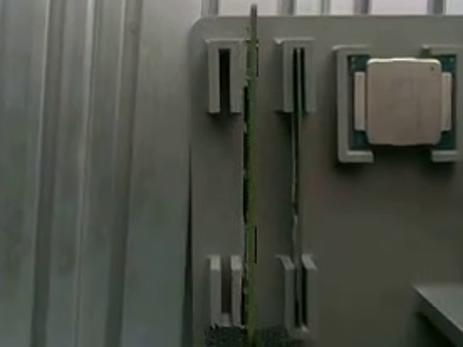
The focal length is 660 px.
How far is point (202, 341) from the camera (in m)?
0.338
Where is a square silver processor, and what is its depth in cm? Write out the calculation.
Location: (406, 101)
Opposite edges: (358, 101), (445, 101)
Apparent size = 445 − 358 = 87 px
True size ≈ 4.3 cm
Depth = focal length × true size / apparent size = 660 × 4.3 / 87 = 32.6 cm
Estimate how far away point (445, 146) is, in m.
0.329
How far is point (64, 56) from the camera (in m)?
0.346
